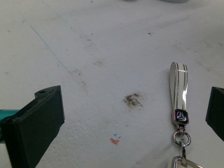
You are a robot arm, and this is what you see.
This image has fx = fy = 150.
1. distance from camera to the silver strap keychain at pixel column 179, row 92? Round it.
0.18 m
2. What distance separates the surface at column 15, row 54 from the camera? Round it.
0.21 m
3. Does the surface at column 186, row 38 sit beyond the 0.7 m mark from the camera?
No
4. Give the 3D distance separating the surface at column 158, row 66 and the silver strap keychain at pixel column 179, row 92. Round it.
0.06 m
5. Find the depth of the surface at column 169, row 147. Round it.
0.15 m
6. Figure out the depth difference between the surface at column 158, row 66 and the closer surface at column 76, row 151
Round it.
0.09 m
